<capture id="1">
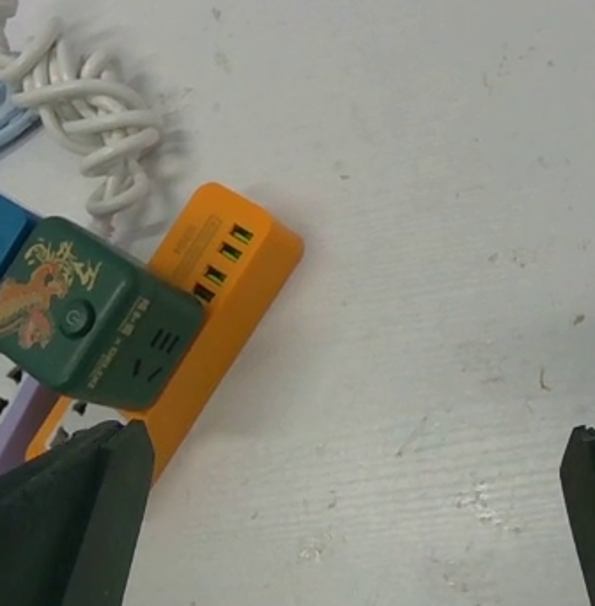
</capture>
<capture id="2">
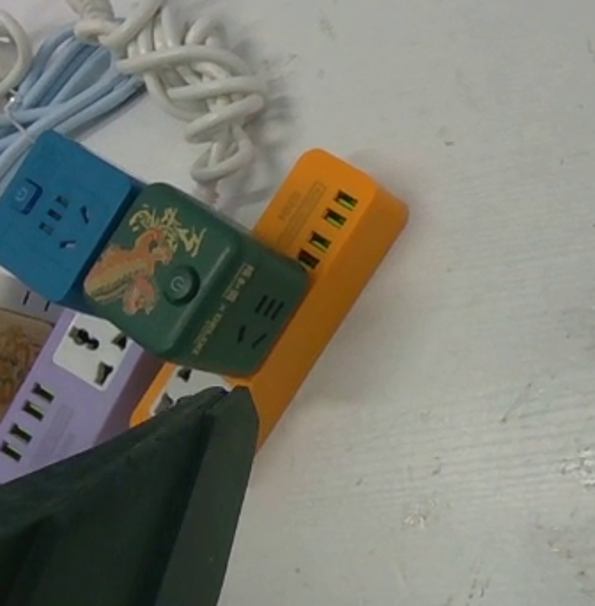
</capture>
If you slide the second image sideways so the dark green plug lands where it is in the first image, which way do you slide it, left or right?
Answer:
left
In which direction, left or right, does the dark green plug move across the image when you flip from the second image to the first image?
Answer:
left
